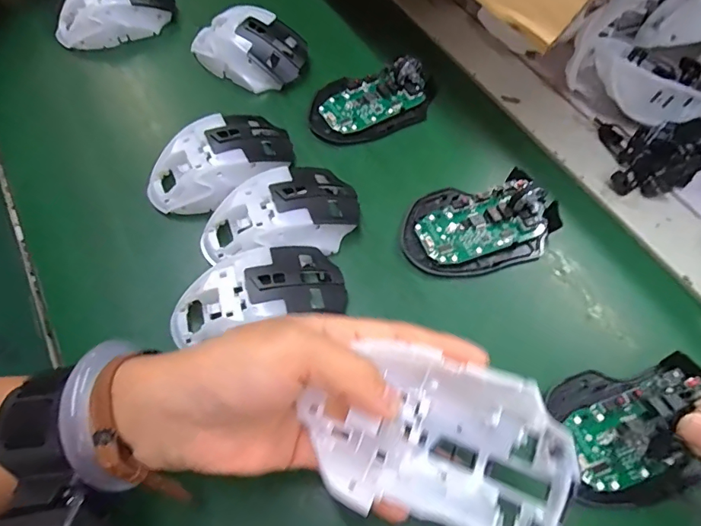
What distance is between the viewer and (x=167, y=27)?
44.7 cm

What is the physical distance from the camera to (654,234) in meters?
0.347

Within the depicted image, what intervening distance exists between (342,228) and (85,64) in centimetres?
30.7

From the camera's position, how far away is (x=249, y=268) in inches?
11.35

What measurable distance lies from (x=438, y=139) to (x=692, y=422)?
0.261 meters

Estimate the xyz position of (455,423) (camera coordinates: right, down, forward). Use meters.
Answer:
(0.048, 0.074, 0.212)

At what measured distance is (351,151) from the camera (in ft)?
1.250

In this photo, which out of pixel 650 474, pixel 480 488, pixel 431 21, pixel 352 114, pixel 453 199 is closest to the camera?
pixel 480 488

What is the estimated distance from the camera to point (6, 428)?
186mm

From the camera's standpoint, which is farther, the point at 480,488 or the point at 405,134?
the point at 405,134

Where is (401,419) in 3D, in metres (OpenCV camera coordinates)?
(0.024, 0.074, 0.215)

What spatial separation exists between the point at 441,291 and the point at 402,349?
5.31 inches

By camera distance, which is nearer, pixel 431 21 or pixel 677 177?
pixel 677 177

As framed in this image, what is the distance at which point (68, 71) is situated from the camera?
16.58 inches

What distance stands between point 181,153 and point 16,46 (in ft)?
0.775

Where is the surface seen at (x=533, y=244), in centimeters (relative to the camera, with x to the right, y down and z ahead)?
(13.2, -1.3, 33.9)

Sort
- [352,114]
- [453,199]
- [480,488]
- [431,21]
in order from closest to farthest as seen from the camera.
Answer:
[480,488]
[453,199]
[352,114]
[431,21]

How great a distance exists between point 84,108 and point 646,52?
0.482 meters

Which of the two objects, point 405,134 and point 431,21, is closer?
point 405,134

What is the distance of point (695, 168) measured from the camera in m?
0.362

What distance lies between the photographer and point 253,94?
0.415 m

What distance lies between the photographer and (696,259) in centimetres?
33.5

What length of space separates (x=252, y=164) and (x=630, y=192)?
11.35 inches
